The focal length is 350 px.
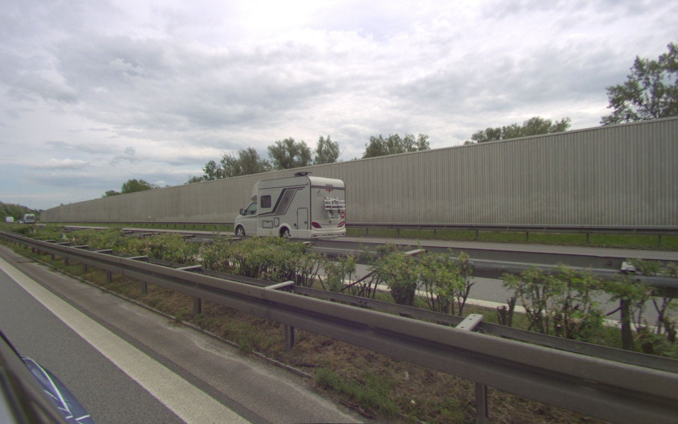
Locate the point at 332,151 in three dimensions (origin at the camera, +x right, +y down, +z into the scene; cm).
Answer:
(-21, -1005, 6147)

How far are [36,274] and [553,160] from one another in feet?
61.3

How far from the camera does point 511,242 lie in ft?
47.6

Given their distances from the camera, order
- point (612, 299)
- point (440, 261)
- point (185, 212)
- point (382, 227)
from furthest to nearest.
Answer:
point (185, 212) > point (382, 227) > point (440, 261) > point (612, 299)

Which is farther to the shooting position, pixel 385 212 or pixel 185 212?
pixel 185 212

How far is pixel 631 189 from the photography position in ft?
43.7

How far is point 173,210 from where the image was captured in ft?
129

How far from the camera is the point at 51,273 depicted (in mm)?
10050

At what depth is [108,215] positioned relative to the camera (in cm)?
5679

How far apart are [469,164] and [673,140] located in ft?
23.7

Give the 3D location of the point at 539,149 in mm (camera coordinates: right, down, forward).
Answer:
(8907, -2553, 15263)

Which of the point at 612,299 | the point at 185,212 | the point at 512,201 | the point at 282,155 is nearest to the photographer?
the point at 612,299

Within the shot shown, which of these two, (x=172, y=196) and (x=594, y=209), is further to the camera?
(x=172, y=196)

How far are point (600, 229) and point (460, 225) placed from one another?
4954 mm

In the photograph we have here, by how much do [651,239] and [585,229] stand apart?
2.16 m

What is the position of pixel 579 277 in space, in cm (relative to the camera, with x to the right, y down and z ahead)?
(194, 51, 278)

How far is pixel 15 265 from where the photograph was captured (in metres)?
11.6

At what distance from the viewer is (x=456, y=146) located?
17.6 metres

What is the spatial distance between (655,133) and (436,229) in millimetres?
8588

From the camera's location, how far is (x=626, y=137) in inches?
528

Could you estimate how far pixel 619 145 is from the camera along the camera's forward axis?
44.4 ft

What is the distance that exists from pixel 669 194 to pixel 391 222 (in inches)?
392

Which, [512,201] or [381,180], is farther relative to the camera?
[512,201]
